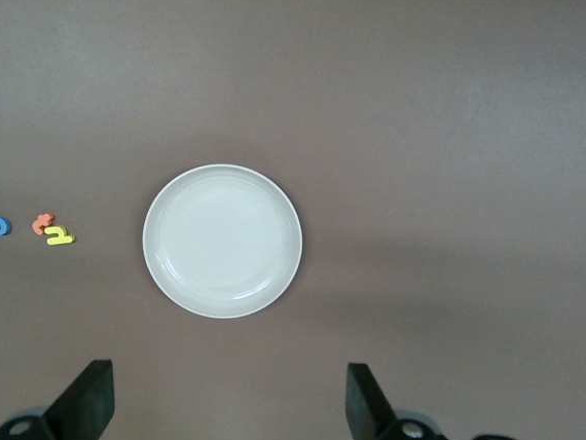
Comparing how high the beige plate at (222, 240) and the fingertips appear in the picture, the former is higher.
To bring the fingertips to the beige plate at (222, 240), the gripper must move 3.4 cm to the left, 0.2 cm up and 35.4 cm forward.
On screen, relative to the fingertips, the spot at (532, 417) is lower.
